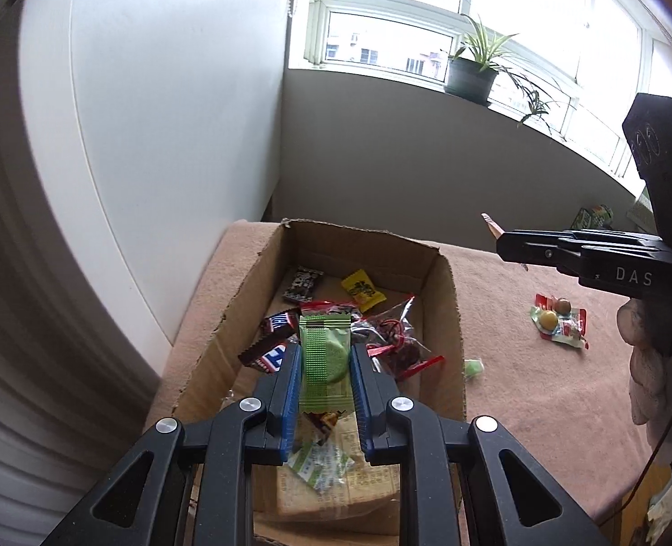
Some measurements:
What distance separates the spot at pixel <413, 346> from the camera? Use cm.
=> 20.8 centimetres
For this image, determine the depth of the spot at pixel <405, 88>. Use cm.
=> 57.5 centimetres
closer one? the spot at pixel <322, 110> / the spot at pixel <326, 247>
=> The spot at pixel <326, 247>
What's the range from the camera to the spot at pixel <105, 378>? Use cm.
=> 20.3 centimetres
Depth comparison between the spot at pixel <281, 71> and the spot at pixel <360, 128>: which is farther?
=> The spot at pixel <360, 128>
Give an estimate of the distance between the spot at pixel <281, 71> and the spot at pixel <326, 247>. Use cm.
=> 52.7 centimetres
